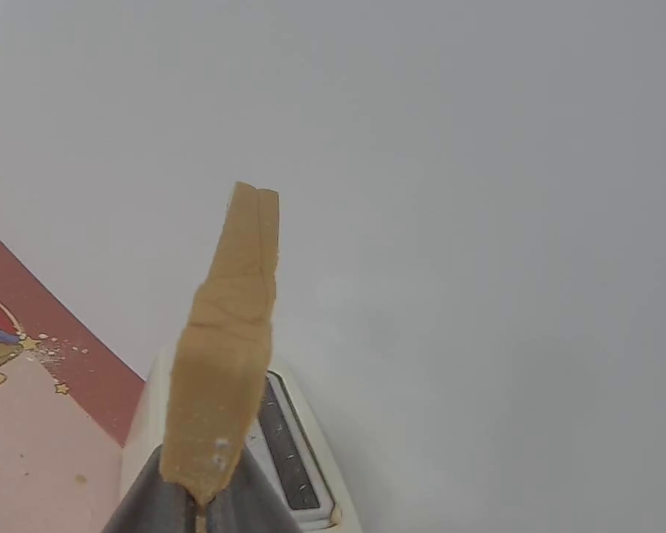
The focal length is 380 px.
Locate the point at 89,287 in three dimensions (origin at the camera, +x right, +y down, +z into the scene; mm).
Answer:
(-327, 33, 455)

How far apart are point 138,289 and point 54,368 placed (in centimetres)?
15.3

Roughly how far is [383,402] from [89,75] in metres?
0.511

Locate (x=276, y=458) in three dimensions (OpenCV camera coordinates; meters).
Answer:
(-0.033, 0.136, 0.258)

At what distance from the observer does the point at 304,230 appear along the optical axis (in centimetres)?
34.1

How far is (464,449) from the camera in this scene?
0.326m

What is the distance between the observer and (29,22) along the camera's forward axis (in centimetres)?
41.4

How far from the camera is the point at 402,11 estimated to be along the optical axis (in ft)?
0.921

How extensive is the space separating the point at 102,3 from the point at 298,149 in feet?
1.136

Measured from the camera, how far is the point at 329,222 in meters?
0.333

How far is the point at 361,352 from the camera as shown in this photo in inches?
13.51

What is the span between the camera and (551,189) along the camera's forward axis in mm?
276

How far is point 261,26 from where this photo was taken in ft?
1.039

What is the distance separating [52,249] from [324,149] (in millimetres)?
441

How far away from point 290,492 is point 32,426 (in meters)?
0.290

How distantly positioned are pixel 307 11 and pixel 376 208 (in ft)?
0.599

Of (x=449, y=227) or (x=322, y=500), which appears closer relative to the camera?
(x=322, y=500)

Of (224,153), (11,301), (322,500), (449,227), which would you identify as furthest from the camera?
(11,301)

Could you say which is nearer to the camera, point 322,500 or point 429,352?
point 322,500

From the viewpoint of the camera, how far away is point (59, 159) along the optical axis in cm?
43.5

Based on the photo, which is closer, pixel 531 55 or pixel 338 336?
pixel 531 55

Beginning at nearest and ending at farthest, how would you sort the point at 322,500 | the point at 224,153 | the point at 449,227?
the point at 322,500 < the point at 449,227 < the point at 224,153

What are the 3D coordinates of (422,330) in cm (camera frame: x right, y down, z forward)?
(7.3, 5.1, 32.3)
